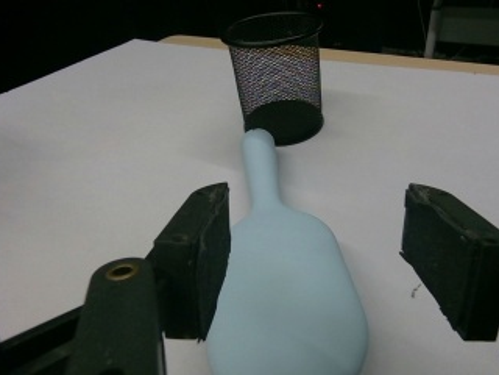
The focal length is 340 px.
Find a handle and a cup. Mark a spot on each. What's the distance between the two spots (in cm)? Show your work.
Handle: pixel (259, 153), depth ≈ 26.7 cm
Cup: pixel (267, 60), depth ≈ 27.1 cm
Difference across the image ≈ 7.6 cm
Depth difference = 27.1 - 26.7 = 0.4 cm
Straight-line distance = sqrt(difference across the image^2 + depth difference^2) = sqrt(7.6^2 + 0.4^2) = 7.6 cm
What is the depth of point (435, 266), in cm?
8.2
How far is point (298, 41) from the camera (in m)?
0.267
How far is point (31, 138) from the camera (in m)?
0.388
